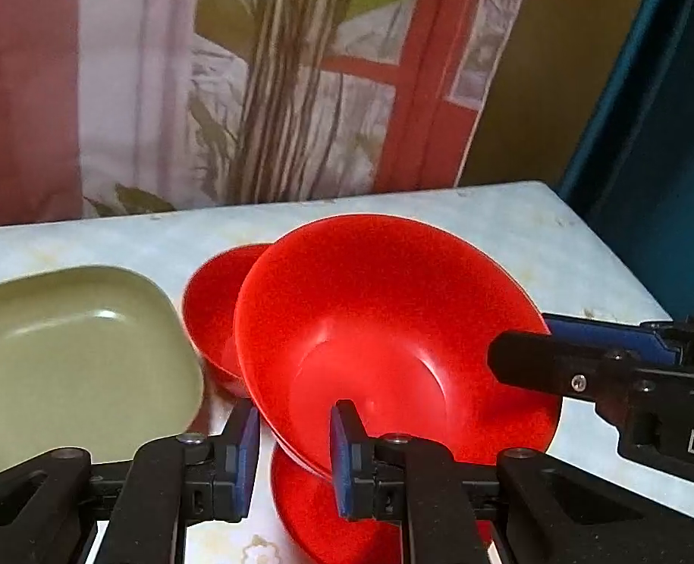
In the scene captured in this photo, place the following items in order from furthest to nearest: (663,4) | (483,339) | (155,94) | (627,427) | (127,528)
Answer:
(663,4), (155,94), (483,339), (627,427), (127,528)

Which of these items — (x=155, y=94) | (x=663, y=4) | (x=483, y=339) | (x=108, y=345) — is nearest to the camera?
(x=483, y=339)

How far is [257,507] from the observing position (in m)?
0.286

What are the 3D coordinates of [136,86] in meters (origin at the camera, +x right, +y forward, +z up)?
(-0.173, 0.432, 0.165)

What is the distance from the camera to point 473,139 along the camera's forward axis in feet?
1.958

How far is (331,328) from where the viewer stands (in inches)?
8.39

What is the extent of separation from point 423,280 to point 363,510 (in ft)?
0.420

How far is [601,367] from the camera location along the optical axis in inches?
6.12

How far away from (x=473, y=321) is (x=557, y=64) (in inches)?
20.43

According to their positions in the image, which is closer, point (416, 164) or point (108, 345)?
point (108, 345)

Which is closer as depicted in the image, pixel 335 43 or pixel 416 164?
pixel 335 43

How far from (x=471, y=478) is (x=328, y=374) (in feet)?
0.373

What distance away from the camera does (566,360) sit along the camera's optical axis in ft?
0.546

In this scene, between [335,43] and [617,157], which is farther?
[617,157]

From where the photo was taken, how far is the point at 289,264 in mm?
195

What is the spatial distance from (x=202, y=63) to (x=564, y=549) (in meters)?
0.457

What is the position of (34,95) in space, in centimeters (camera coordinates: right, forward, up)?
(-25.6, 40.2, 15.6)

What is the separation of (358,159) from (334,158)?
0.081 ft

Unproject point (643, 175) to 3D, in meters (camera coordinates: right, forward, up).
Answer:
(0.342, 0.580, 0.119)

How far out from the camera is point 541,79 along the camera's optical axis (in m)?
0.605

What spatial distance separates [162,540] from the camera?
67mm

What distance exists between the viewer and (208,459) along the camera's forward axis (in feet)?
0.340

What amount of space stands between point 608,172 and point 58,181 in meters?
0.655
